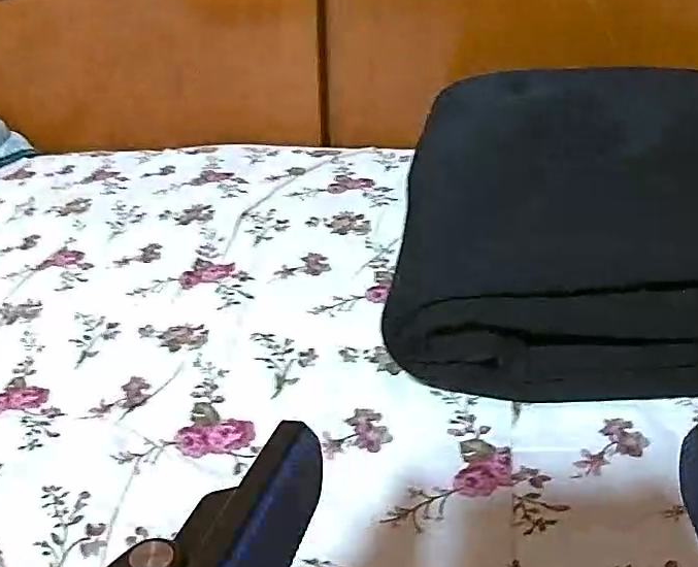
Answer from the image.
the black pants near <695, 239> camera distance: 20.5 cm
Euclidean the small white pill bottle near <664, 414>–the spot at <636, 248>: Small white pill bottle not visible
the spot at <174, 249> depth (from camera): 34.5 cm
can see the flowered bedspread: True
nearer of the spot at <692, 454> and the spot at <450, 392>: The spot at <692, 454>
